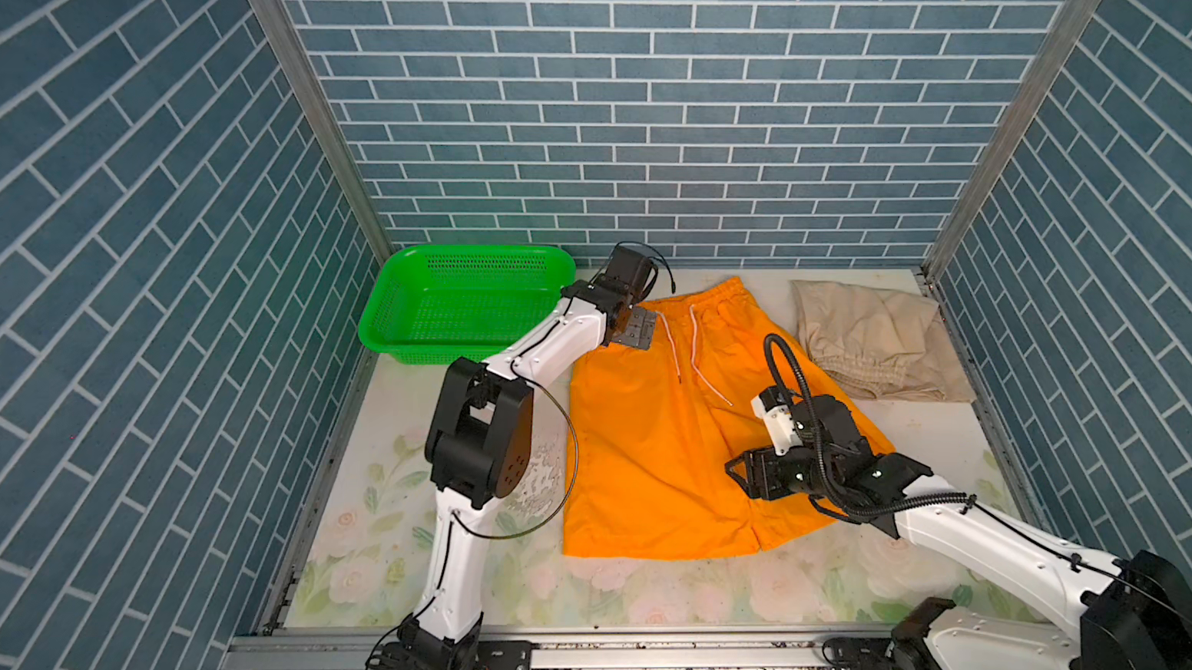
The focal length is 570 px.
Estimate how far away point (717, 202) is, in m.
1.149
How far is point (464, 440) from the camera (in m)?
0.578
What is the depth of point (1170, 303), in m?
0.710
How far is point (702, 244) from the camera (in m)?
1.232
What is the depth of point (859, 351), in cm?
105.3
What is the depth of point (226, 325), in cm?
77.2
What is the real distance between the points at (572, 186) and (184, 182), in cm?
60.5
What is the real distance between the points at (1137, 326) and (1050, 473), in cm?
30.0
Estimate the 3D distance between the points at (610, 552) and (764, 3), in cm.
86.5
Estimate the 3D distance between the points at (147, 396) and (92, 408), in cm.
6.5
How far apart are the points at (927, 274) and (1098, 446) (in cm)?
53.8
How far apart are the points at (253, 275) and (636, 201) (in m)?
0.667
